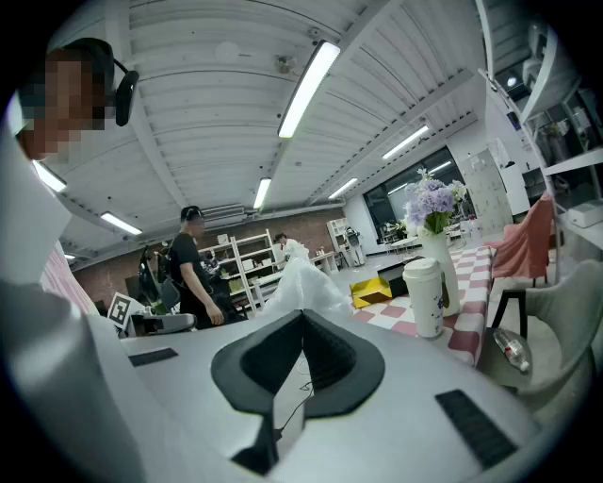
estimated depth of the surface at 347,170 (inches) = 138
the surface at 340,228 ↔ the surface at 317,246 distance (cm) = 122
